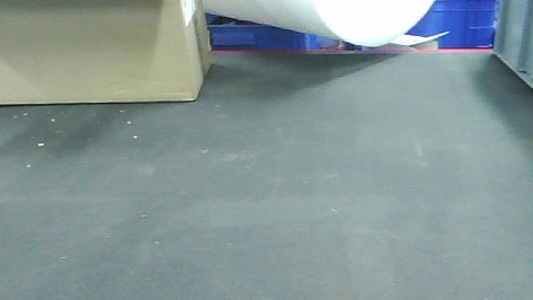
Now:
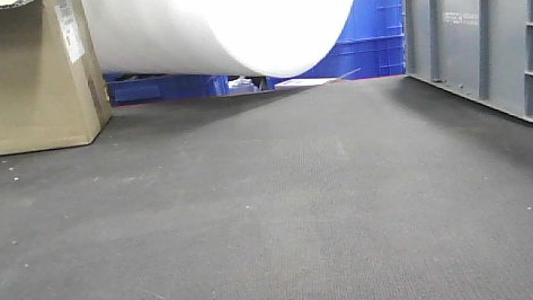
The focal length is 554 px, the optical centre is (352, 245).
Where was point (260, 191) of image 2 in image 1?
[345, 191]
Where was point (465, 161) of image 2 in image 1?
[531, 187]
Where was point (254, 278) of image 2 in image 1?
[336, 291]
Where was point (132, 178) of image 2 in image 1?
[234, 154]
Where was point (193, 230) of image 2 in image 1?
[288, 228]
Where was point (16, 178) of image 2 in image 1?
[135, 136]
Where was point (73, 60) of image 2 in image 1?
[187, 22]
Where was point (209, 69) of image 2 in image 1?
[303, 30]
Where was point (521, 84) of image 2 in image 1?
out of view
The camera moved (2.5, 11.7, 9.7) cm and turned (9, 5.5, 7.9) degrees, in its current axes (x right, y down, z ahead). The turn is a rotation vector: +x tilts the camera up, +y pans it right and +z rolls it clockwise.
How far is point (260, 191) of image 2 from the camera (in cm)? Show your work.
Match in image 1: (345, 191)
Lens distortion: small
Corrected for the turn = (345, 191) rotated by (-9, -5.5, -7.9) degrees = (290, 283)
Shift in y = 283 − 191 = 92 px
Pixels from centre = 283 − 245 = 38 px
Depth = (focal length × move down − pixels from centre × move ahead) ÷ shift = (554 × 11.7 − 38 × 9.7) ÷ 92 = (6481.8 − 368.6) ÷ 92 = 6113.2 ÷ 92 = 66.4 cm
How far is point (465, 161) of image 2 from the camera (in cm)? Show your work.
Match in image 1: (531, 187)
Lens distortion: small
Corrected for the turn = (531, 187) rotated by (-9, -5.5, -7.9) degrees = (470, 255)
Shift in y = 255 − 161 = 94 px
Pixels from centre = 255 − 245 = 10 px
Depth = (focal length × move down − pixels from centre × move ahead) ÷ shift = (554 × 11.7 − 10 × 9.7) ÷ 94 = (6481.8 − 97) ÷ 94 = 6384.8 ÷ 94 = 67.9 cm
